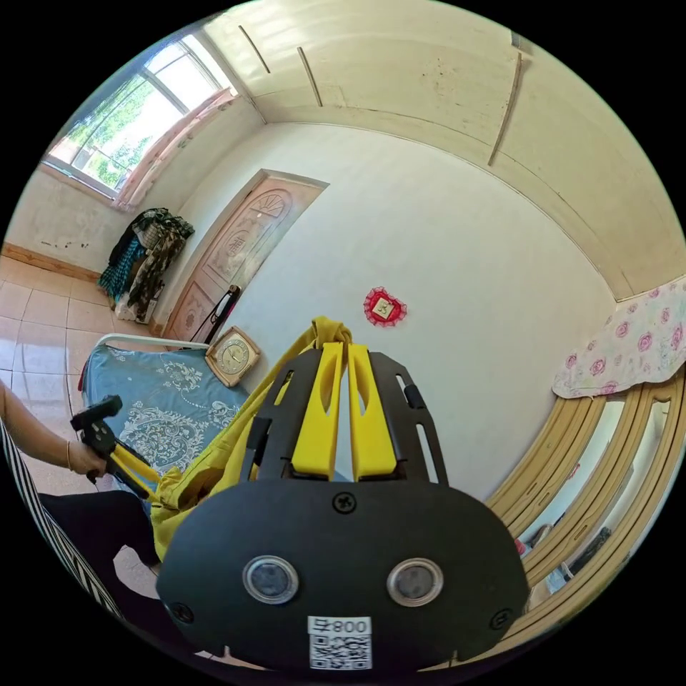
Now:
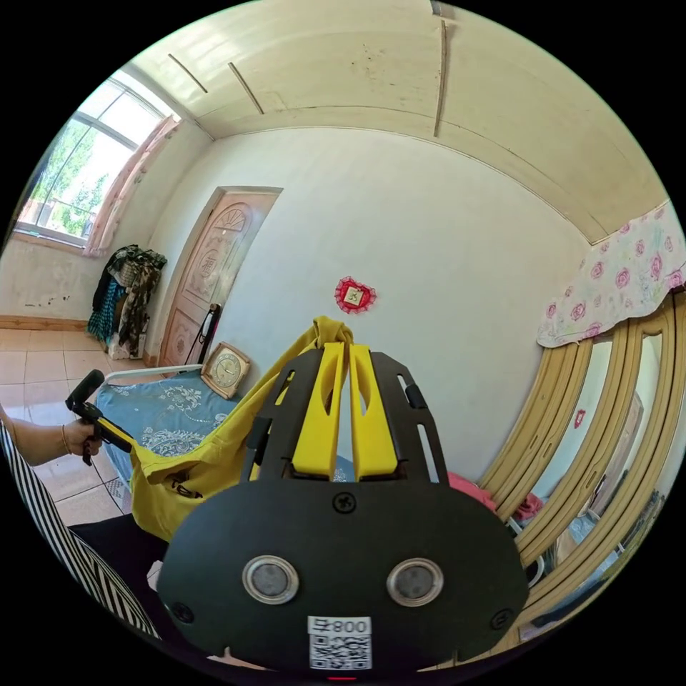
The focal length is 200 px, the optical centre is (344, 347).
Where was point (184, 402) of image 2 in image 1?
[182, 381]
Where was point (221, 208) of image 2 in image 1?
[261, 190]
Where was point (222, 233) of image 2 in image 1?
[257, 216]
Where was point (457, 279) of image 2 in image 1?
[489, 312]
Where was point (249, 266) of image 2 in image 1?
[279, 254]
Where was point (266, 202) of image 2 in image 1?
[309, 194]
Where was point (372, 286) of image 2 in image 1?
[404, 301]
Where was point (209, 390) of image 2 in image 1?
[210, 373]
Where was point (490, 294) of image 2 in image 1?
[517, 334]
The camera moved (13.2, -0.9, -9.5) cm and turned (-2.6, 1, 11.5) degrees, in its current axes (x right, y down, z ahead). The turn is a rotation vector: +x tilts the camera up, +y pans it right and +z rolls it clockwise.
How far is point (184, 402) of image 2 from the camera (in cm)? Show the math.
Same point in image 1: (182, 381)
Lens distortion: too large to triangulate
Estimated depth ≈ 117.7 cm
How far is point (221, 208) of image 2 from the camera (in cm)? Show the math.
Same point in image 1: (261, 190)
Lens distortion: too large to triangulate
Estimated depth ≈ 208.6 cm
